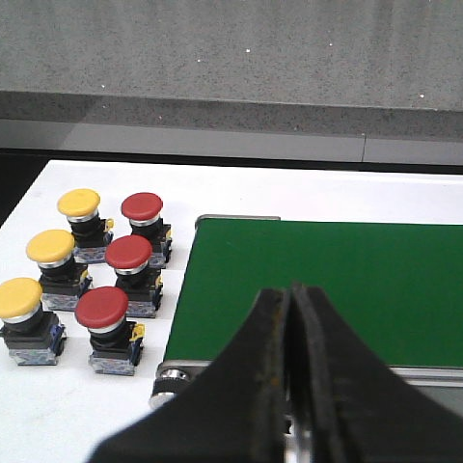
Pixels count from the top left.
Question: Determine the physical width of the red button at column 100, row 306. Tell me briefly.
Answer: It measures about 3.7 cm.

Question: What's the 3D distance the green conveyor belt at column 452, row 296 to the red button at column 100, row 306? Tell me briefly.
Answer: 27.0 cm

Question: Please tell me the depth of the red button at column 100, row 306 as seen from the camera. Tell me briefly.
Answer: 35.6 cm from the camera.

